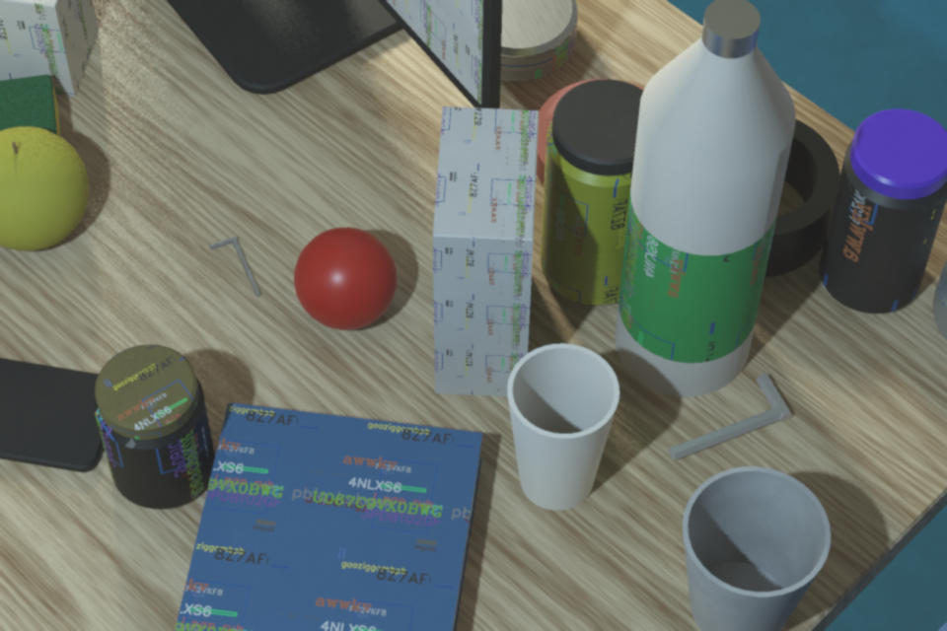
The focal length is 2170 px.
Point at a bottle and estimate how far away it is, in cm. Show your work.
Position in the image: (702, 207)
Opposite edges: (631, 188), (777, 206)
Apparent size = sqrt((777 - 631)**2 + (206 - 188)**2) = 147 px
Real size ~ 8.5 cm
Distance from the camera = focal length * real size / apparent size = 2170 * 8.5 / 147 = 125.5 cm
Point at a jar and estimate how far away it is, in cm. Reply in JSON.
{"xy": [886, 211], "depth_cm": 133.4}
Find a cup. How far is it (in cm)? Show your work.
Position in the image: (560, 405)
Opposite edges: (510, 411), (606, 440)
Apparent size = sqrt((606 - 510)**2 + (440 - 411)**2) = 100 px
Real size ~ 6.1 cm
Distance from the camera = focal length * real size / apparent size = 2170 * 6.1 / 100 = 132.4 cm
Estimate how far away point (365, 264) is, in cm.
137.3
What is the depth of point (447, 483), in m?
1.318
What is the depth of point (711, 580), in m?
1.215
